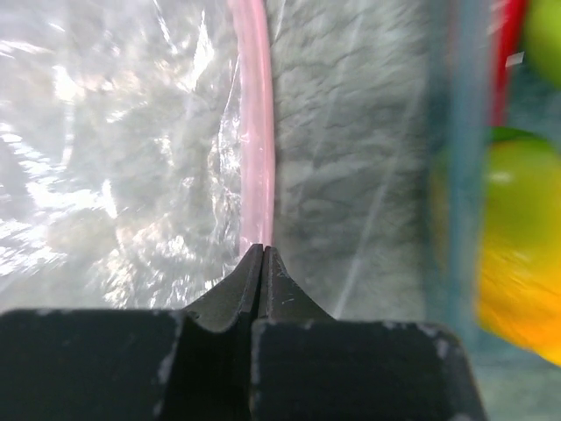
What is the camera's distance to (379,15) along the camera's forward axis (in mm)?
156

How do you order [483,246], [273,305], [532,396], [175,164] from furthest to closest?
[532,396] → [175,164] → [483,246] → [273,305]

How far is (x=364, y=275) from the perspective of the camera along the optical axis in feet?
0.63

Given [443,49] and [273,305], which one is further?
[443,49]

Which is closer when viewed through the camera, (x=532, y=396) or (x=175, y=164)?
(x=175, y=164)

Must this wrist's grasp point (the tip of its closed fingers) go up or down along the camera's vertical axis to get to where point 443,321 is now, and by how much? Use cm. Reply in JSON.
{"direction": "down", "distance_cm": 4.8}

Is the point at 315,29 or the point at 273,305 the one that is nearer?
the point at 273,305

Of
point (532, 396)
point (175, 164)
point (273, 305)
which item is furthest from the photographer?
point (532, 396)

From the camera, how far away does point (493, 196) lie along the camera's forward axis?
127 mm

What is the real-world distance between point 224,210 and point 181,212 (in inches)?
0.83

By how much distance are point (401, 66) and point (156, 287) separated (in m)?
0.17

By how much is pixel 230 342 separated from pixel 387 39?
0.524 ft

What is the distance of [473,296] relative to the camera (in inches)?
5.81

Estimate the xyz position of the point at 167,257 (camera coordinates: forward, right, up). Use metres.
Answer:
(0.176, -0.057, -0.023)

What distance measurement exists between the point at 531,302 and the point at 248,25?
164mm

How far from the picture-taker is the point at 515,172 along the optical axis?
123 mm

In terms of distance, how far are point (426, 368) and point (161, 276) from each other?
0.17 m

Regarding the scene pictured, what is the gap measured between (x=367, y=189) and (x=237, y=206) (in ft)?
0.22

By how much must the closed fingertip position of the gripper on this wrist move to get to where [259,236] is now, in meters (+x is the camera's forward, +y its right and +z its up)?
(0.029, -0.004, 0.005)

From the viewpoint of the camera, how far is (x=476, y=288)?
145mm

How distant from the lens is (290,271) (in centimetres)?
18.6

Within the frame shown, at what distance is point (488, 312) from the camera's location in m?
0.15

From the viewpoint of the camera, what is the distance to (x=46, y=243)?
166 mm

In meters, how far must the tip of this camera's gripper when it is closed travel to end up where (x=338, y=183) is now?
0.06

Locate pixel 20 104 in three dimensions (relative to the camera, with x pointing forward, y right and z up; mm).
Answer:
(148, -113, 47)

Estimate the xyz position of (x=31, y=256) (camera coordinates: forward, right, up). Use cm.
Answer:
(16.7, -12.2, -2.2)

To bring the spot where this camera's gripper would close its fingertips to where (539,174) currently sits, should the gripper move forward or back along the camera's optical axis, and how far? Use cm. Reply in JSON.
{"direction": "back", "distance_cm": 2.6}
